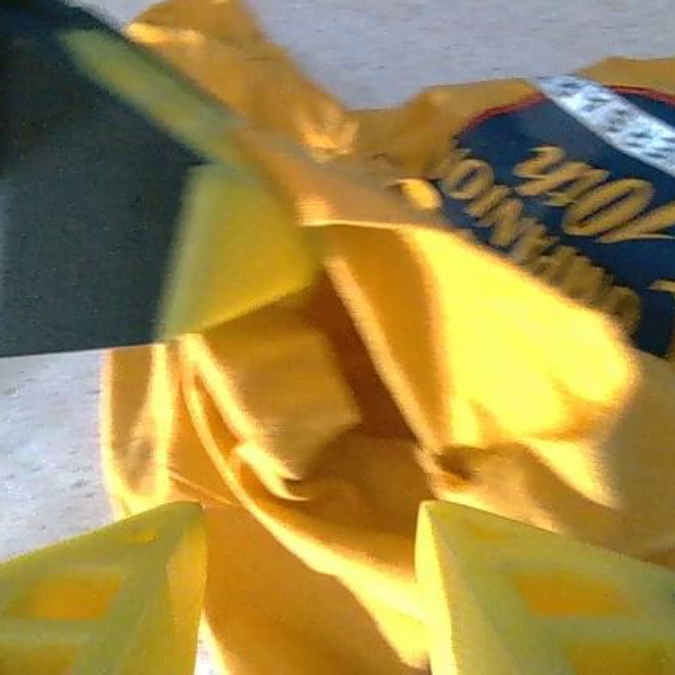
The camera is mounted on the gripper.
1. The cloth at <546, 334> is the target. How far do I shift sideways and vertically to align (centimetres)? Use a full sentence.
For the TCP to aim directly at the cloth at <546, 334>, the required in-plane correction is 4.7 centimeters right and 1.2 centimeters up.
2. how far till the fingertips are even with the cloth at <546, 334>
Answer in centimetres. Use a full sentence.
Along the tool axis, the cloth at <546, 334> sits beyond the tool tip by 4.0 centimeters.
